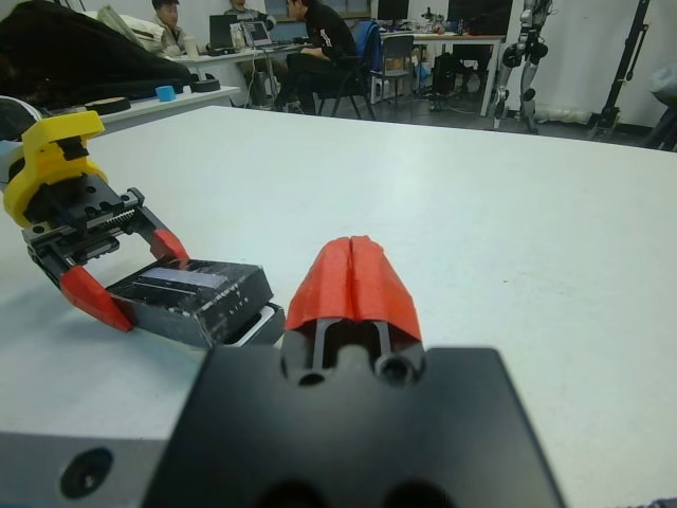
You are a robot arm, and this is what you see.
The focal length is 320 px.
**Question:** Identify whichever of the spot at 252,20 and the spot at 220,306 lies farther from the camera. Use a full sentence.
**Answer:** Looking at the spot at 252,20 and the spot at 220,306, the one further back is the spot at 252,20.

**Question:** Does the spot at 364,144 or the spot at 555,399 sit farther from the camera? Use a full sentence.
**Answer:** Of the spot at 364,144 and the spot at 555,399, the camera is farther from the spot at 364,144.

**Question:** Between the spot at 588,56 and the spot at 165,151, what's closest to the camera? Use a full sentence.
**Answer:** Of the two, the spot at 588,56 and the spot at 165,151, the one nearest the camera is the spot at 165,151.

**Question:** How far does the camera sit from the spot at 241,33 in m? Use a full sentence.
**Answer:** In camera coordinates, the spot at 241,33 has a depth of 2.726 metres.

